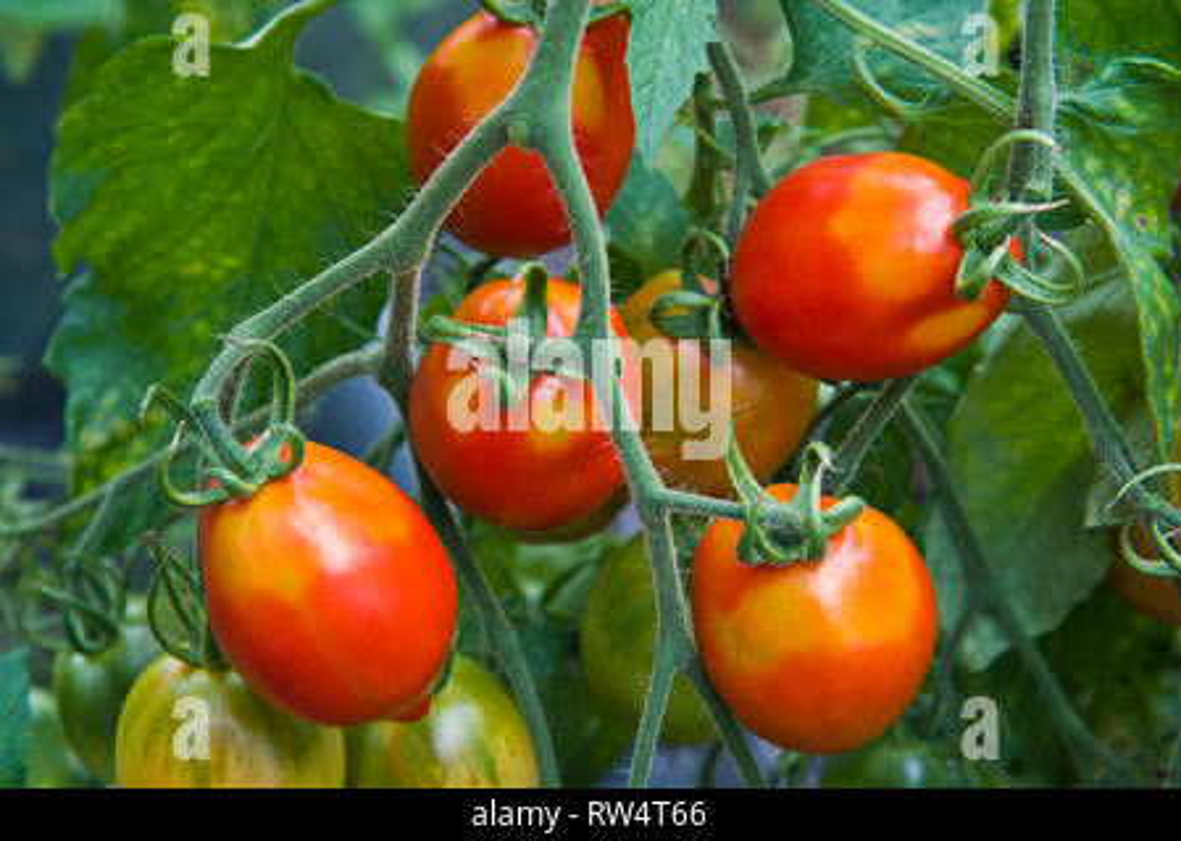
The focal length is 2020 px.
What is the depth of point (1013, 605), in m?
0.48
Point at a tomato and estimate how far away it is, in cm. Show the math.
Position in the image: (858, 269)
Opposite edges: (732, 277), (1016, 253)
Size in pixels = sqrt((1016 - 732)**2 + (277 - 253)**2) = 285 px
True size ~ 5.3 cm
Depth = focal length * true size / size in pixels = 2020 * 5.3 / 285 = 37.6 cm
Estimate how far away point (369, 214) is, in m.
0.47
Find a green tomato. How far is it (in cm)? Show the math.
Position in the image: (216, 737)
Opposite edges: (119, 718), (343, 760)
Size in pixels = sqrt((343 - 119)**2 + (760 - 718)**2) = 228 px
True size ~ 4.6 cm
Depth = focal length * true size / size in pixels = 2020 * 4.6 / 228 = 40.8 cm
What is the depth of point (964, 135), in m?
0.42
